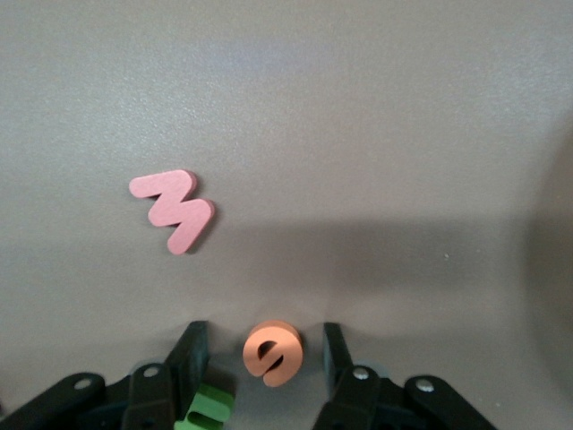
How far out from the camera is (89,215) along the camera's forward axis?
0.151 meters

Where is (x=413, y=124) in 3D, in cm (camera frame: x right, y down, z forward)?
(5.2, -3.9, 14.4)

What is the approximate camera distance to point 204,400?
14.8 cm

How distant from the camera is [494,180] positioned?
14.6 cm

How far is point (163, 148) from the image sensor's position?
0.148 meters

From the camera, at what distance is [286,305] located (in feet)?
0.501

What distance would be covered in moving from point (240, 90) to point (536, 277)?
0.150m

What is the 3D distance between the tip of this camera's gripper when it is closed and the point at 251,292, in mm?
29

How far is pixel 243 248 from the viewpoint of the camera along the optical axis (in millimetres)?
151

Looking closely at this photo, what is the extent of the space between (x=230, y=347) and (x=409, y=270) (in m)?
0.086

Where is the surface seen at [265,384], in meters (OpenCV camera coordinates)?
(-0.011, 0.076, 0.157)

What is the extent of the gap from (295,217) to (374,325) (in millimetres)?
60

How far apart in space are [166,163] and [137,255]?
43mm

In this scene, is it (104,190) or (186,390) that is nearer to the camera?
(186,390)

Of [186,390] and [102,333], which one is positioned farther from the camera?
[102,333]

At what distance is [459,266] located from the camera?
0.491 feet

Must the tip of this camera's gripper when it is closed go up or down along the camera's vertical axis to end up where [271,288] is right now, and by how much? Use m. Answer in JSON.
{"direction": "up", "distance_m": 0.028}

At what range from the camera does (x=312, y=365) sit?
6.11 inches

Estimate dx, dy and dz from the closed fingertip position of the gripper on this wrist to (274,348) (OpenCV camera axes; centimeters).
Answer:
(0.5, -0.5, -2.1)

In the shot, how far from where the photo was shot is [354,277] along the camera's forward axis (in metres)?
0.151

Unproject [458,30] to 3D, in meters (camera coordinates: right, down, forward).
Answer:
(0.070, -0.076, 0.141)

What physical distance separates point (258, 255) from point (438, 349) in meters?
0.090

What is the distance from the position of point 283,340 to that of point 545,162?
0.133 meters

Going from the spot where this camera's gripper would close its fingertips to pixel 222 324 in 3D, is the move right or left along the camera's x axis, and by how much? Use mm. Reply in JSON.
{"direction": "left", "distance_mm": 19}
